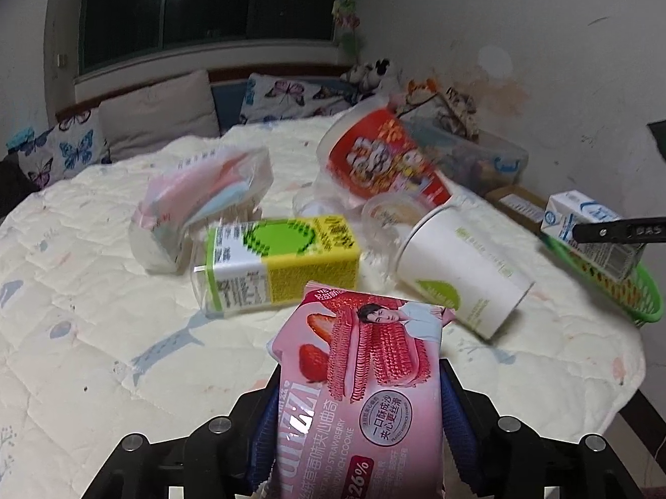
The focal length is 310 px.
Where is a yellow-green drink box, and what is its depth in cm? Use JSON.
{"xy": [277, 263], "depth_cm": 19.0}
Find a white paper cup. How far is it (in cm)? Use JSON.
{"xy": [464, 272], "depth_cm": 19.6}
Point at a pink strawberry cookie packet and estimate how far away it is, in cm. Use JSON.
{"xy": [362, 398], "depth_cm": 10.2}
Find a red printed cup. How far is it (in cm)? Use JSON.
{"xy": [382, 161], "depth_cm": 25.3}
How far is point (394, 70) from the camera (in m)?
1.431
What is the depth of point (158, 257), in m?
0.209
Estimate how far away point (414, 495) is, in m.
0.081
